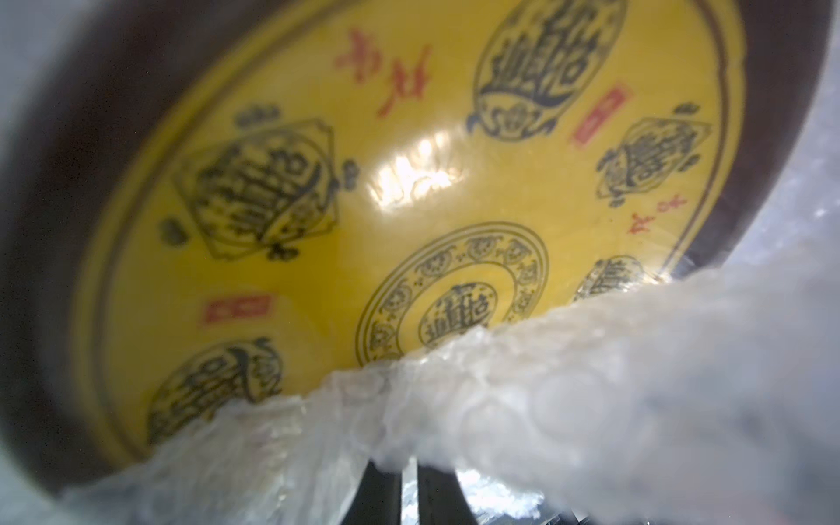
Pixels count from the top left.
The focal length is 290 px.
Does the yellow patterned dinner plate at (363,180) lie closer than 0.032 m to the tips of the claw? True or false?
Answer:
false
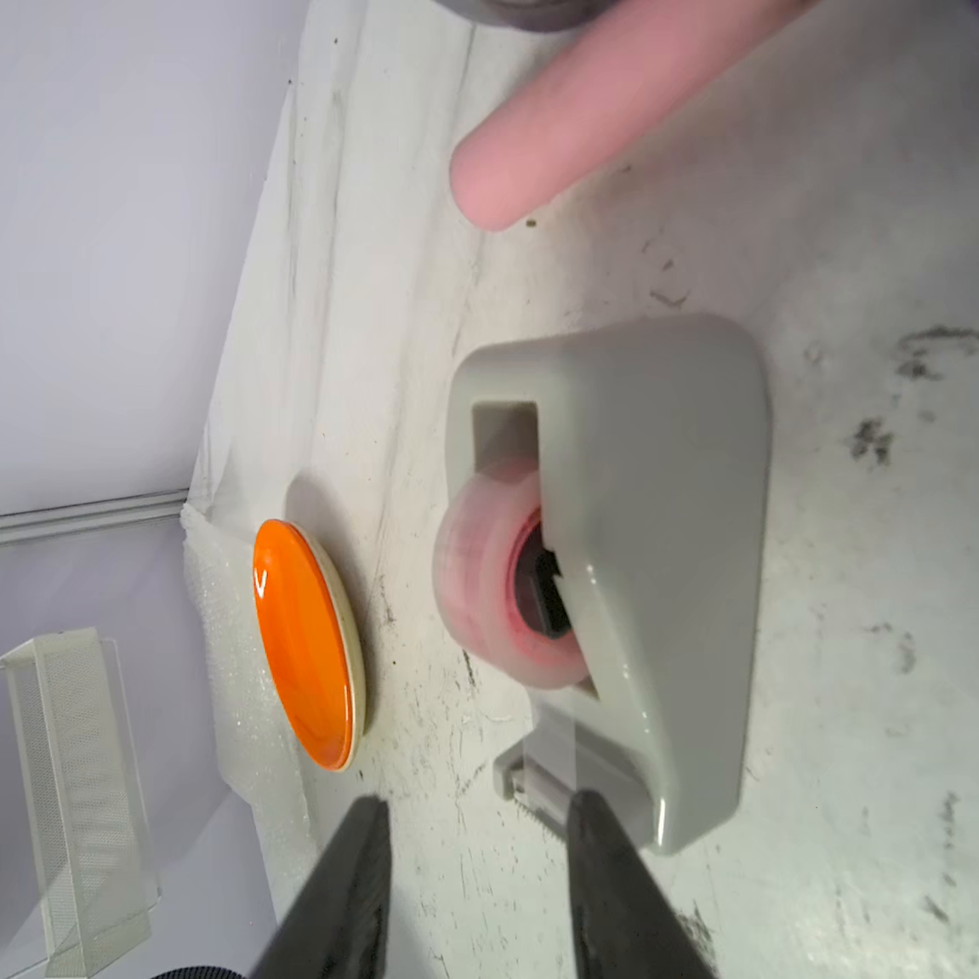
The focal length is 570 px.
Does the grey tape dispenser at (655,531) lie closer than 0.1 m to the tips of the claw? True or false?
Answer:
true
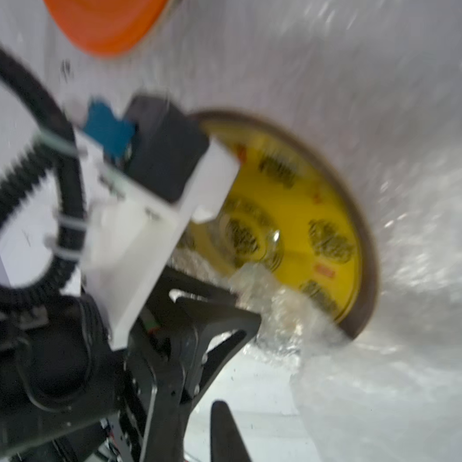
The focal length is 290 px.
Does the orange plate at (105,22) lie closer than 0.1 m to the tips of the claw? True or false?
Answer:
false
